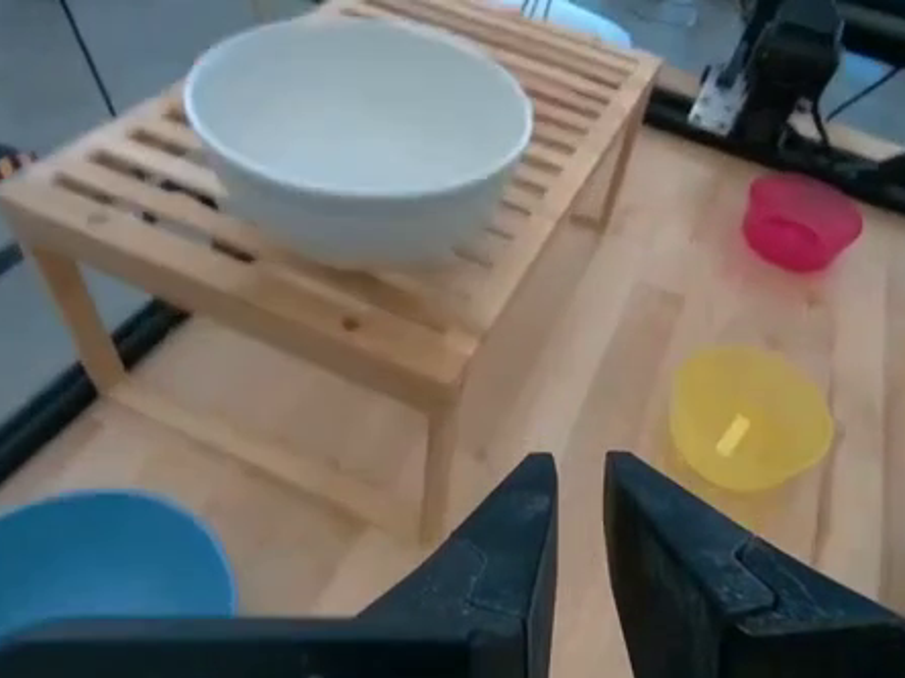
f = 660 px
To centre the blue bowl seen at 96,552 in a zoomed-in view, which direction should the image itself be dragged, left or right?
Right.
Suppose the lens faces south horizontally: is the blue bowl seen at 96,552 more to the east or west of the image centre?
East.
